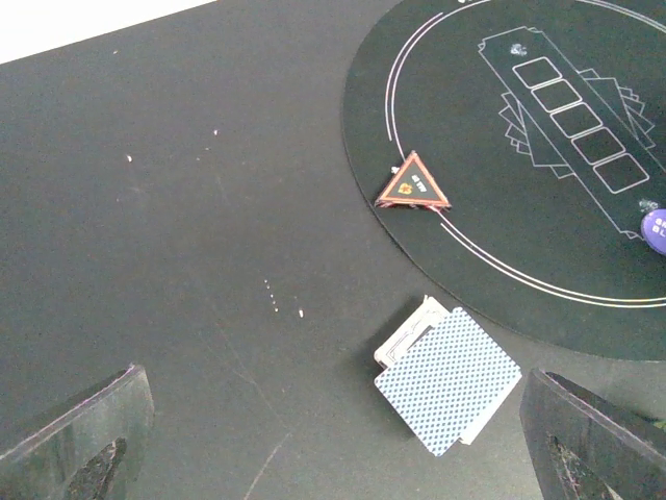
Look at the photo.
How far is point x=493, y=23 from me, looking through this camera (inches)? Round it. Point x=493, y=23 has a depth from the camera of 19 inches.
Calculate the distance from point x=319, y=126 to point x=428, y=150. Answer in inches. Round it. A string stretched from point x=319, y=126 to point x=428, y=150 would measure 4 inches.
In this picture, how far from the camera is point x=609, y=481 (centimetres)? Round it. Relative to the camera, point x=609, y=481 sits at a depth of 7 centimetres.
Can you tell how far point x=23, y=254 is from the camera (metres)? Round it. Point x=23, y=254 appears at a camera distance of 0.35 metres.
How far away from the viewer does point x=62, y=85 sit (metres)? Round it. The camera is separated from point x=62, y=85 by 0.42 metres.
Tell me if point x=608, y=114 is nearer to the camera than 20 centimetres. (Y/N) N
